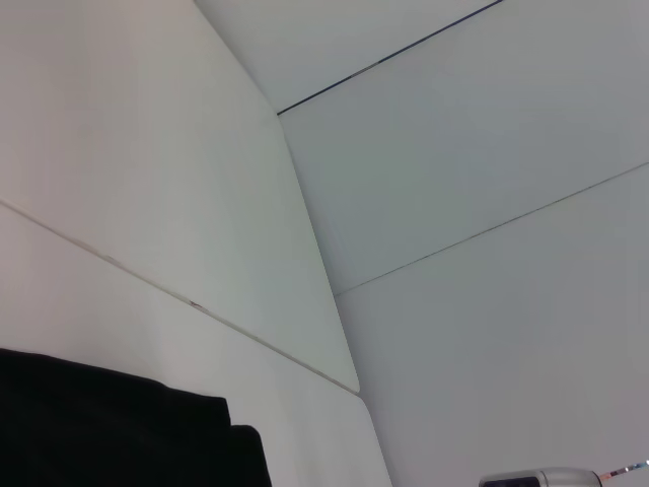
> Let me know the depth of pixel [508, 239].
Approx. 92.8cm.
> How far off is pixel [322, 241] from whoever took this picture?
Approx. 105.0cm.
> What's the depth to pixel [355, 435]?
Approx. 79.9cm.
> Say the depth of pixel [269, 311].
Approx. 69.0cm.
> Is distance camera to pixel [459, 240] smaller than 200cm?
Yep.
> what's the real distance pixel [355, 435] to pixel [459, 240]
Approx. 34.4cm.
